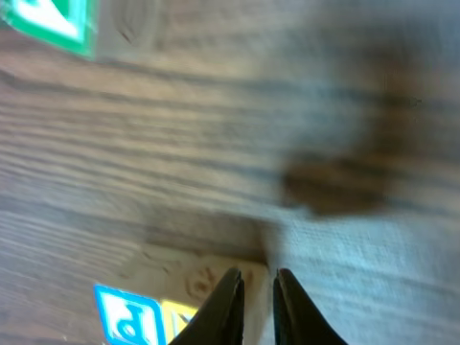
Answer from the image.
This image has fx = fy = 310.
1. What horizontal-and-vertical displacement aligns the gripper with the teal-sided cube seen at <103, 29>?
Left 5.7 centimeters, up 7.1 centimeters.
